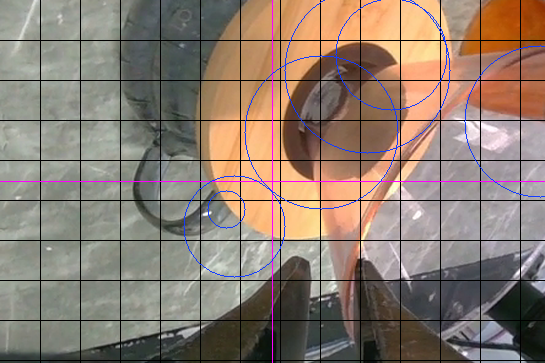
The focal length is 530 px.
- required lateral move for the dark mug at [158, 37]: left
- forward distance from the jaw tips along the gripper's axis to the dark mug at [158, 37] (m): 0.124
